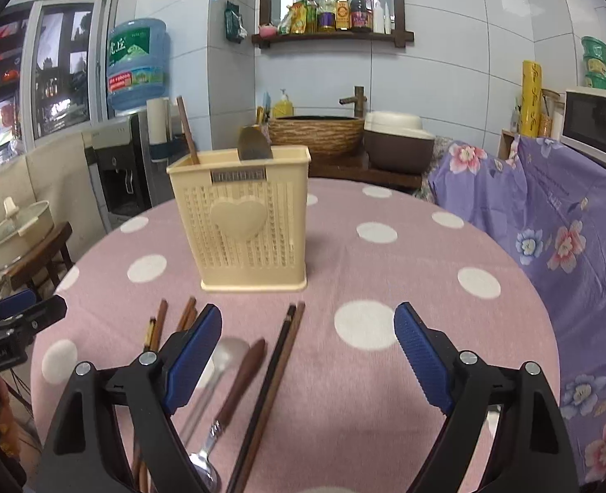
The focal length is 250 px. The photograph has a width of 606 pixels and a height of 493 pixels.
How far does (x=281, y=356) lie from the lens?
0.22 metres

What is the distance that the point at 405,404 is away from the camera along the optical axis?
17.1 centimetres

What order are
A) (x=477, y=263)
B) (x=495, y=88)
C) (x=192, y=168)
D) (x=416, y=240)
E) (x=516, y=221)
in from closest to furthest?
(x=192, y=168)
(x=477, y=263)
(x=416, y=240)
(x=516, y=221)
(x=495, y=88)

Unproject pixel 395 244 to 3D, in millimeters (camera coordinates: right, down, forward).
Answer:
(145, -2, 381)

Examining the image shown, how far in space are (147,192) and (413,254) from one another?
923 mm

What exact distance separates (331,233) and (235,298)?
19.8 cm

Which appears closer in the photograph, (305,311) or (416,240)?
(305,311)

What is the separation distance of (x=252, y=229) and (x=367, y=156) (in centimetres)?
79.0

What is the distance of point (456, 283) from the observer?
11.63 inches

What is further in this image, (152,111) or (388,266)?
(152,111)

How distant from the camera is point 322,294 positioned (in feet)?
0.96

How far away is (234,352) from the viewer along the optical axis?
222 millimetres

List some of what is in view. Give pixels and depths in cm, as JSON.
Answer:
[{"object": "holder", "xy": [241, 223], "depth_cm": 24.8}]

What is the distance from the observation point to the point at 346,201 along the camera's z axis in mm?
530

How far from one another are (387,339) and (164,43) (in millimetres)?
1214

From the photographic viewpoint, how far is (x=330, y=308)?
10.80 inches

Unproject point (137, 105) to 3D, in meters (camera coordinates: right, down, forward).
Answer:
(-0.653, -0.539, 0.722)

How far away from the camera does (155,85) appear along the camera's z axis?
2.356 feet
